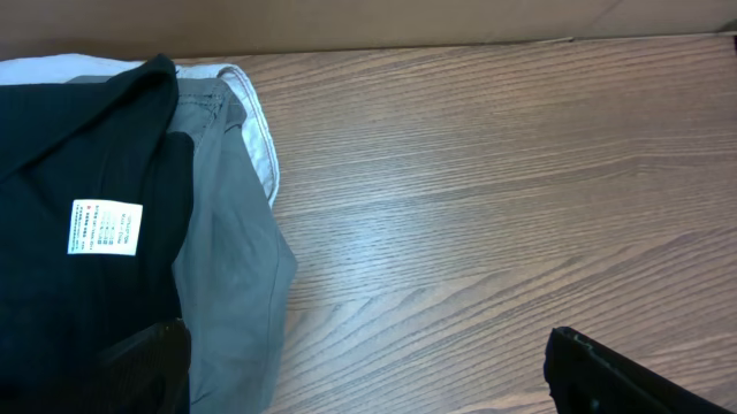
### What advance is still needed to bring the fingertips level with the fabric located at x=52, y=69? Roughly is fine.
0.22 m

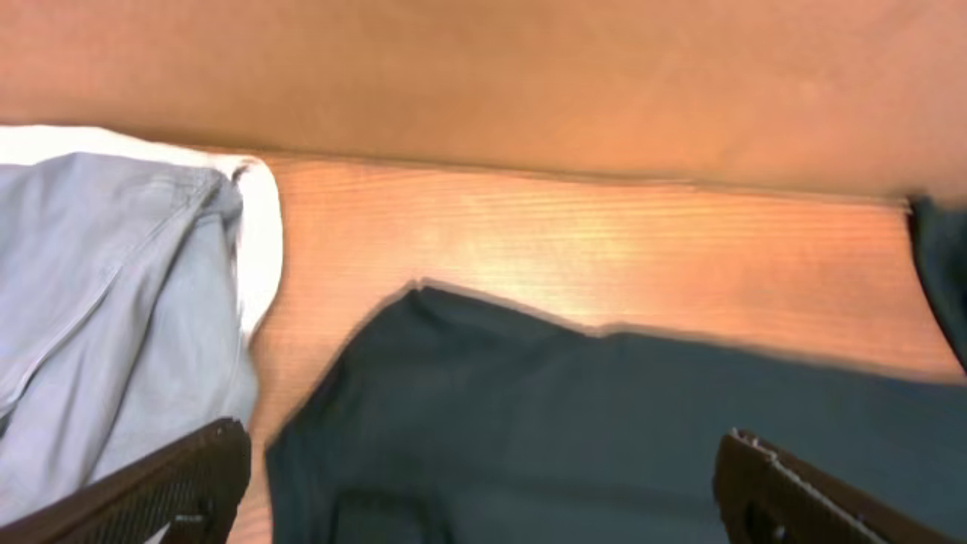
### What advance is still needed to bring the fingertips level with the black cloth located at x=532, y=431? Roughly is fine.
0.23 m

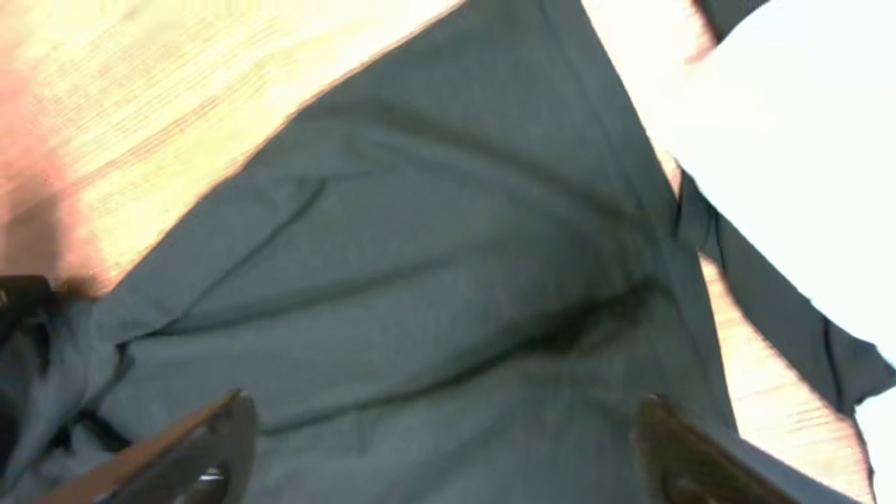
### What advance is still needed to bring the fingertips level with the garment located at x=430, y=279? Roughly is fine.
0.18 m

